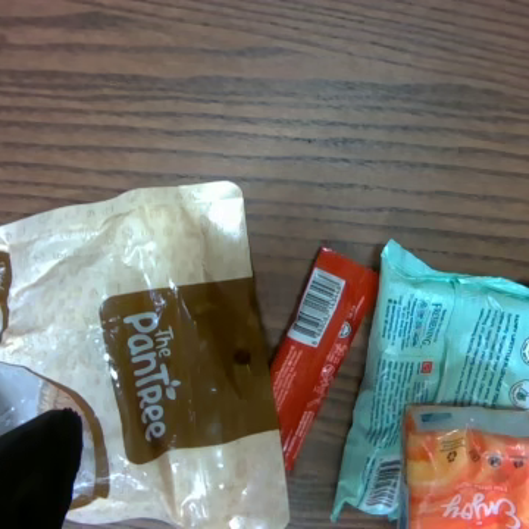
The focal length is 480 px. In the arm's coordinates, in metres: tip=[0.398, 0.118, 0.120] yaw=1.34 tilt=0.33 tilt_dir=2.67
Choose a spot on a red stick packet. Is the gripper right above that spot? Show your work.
Red stick packet: at (338, 296)
Spot straight below the gripper: (292, 312)
Gap right in the picture ≈ 0.020 m
Gap up in the picture ≈ 0.008 m
Picture right, in the arm's axes = (cos(yaw), sin(yaw)) = (cos(1.34), sin(1.34)) = (0.229, 0.973)
Picture up, in the arm's axes = (-sin(yaw), cos(yaw)) = (-0.973, 0.229)
Move = gap right × picture right + gap up × picture up = 0.020 × (0.229, 0.973) + 0.008 × (-0.973, 0.229) = (-0.003, 0.021) m
New position = tip + move = (0.398, 0.118) + (-0.003, 0.021) = (0.395, 0.139) m
Length of the move = √((-0.003)² + 0.021²) = 0.021 m
Lined up (within 0.02 m)? 0.021 ≥ 0.02, so no
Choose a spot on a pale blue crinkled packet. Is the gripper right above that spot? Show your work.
Pale blue crinkled packet: at (459, 335)
Spot straight below the gripper: (292, 312)
Gap right in the picture ≈ 0.070 m
Gap up in the picture ≈ -0.007 m
Picture right, in the arm's axes = (cos(yaw), sin(yaw)) = (cos(1.34), sin(1.34)) = (0.229, 0.973)
Picture up, in the arm's axes = (-sin(yaw), cos(yaw)) = (-0.973, 0.229)
Move = gap right × picture right + gap up × picture up = 0.070 × (0.229, 0.973) + (-0.007) × (-0.973, 0.229) = (0.023, 0.067) m
New position = tip + move = (0.398, 0.118) + (0.023, 0.067) = (0.421, 0.185) m
Length of the move = √(0.023² + 0.067²) = 0.071 m
Lined up (within 0.02 m)? 0.071 ≥ 0.02, so no
